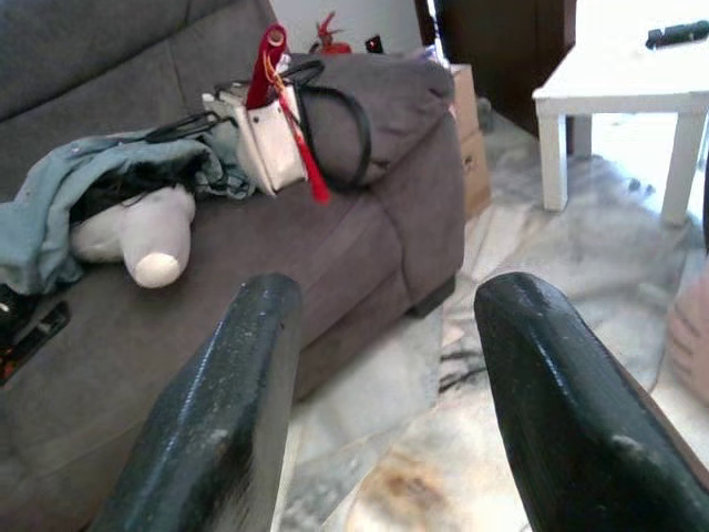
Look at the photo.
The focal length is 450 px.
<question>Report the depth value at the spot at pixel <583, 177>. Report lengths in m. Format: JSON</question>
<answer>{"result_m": 1.268}</answer>
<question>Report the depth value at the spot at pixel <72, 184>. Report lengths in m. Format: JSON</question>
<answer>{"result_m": 0.728}</answer>
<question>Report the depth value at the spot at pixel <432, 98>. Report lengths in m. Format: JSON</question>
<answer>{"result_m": 0.764}</answer>
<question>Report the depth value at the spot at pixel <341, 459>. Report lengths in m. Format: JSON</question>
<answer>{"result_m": 0.870}</answer>
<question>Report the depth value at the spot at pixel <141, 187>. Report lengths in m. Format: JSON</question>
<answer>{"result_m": 0.762}</answer>
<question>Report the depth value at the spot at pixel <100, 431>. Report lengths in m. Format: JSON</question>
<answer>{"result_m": 0.651}</answer>
